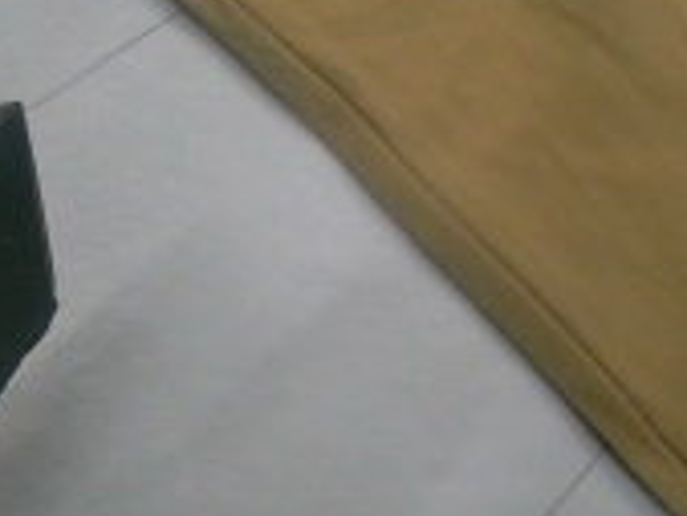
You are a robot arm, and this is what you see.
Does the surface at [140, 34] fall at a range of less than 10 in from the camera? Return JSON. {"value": true}
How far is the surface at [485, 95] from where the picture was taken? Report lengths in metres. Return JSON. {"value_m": 0.142}
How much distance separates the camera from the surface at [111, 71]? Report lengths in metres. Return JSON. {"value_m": 0.135}
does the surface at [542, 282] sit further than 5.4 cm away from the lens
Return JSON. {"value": true}
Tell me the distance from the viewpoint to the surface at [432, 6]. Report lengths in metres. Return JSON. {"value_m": 0.147}
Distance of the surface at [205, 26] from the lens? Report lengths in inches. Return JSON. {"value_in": 5.5}
